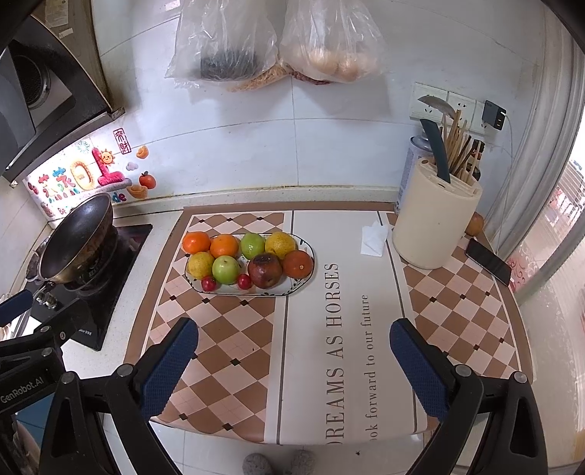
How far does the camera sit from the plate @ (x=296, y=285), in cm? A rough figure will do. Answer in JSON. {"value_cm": 44}
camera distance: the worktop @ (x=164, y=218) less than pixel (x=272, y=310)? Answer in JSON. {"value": false}
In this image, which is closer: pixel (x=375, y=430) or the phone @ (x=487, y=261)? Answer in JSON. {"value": "pixel (x=375, y=430)"}
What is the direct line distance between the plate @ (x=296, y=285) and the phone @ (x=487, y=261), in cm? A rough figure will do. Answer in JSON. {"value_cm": 49}
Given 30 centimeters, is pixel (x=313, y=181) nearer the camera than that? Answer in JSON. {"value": false}
